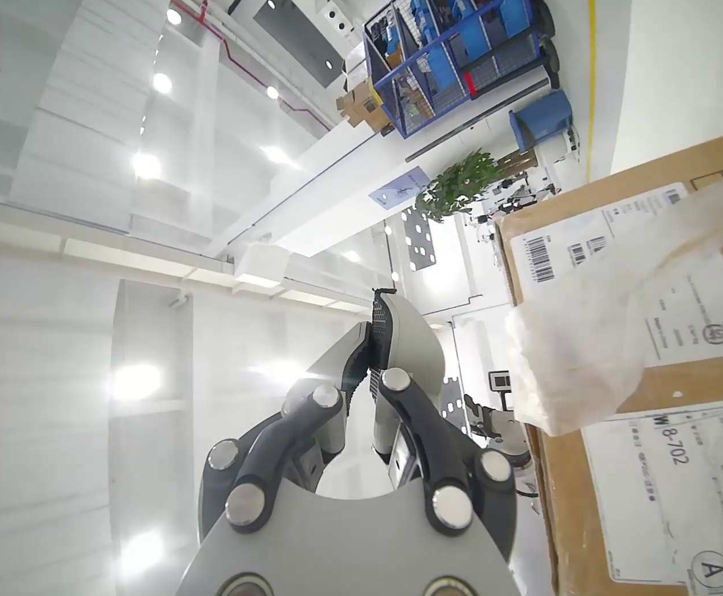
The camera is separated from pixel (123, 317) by 2.90 m.
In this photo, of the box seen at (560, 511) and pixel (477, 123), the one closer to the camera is the box seen at (560, 511).
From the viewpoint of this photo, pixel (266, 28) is 4.53 m away.
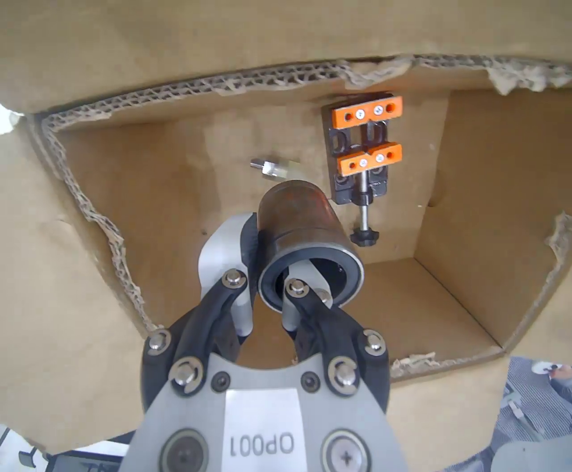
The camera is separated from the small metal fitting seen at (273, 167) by 0.22 m.
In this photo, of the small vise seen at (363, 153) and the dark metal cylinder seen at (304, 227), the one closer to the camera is the dark metal cylinder.
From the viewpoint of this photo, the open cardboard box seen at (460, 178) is 0.22 m away.
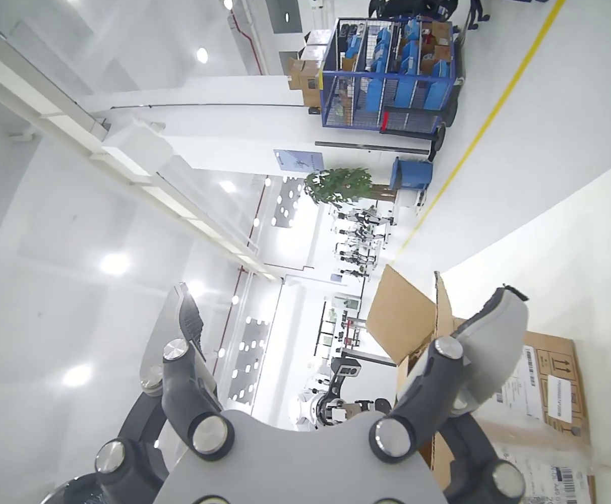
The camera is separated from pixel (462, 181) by 2.31 m.
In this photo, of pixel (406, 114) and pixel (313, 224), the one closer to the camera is pixel (406, 114).
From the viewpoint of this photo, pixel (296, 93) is 3.38 m away.
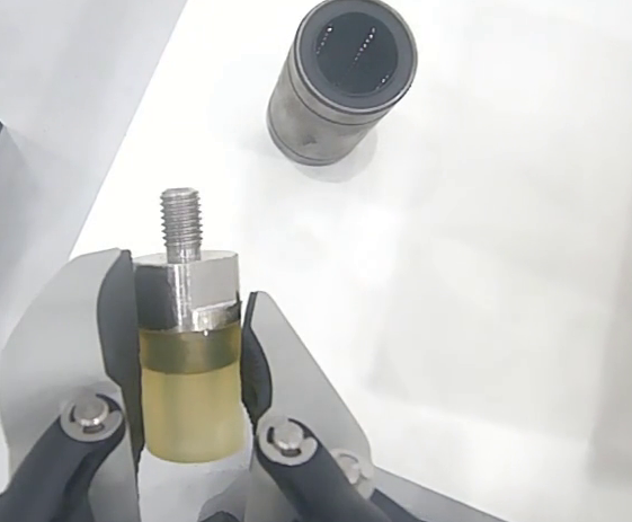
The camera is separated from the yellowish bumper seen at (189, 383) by 0.12 m.
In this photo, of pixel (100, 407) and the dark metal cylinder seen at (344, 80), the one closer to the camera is pixel (100, 407).
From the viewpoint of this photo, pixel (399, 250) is 0.30 m away.
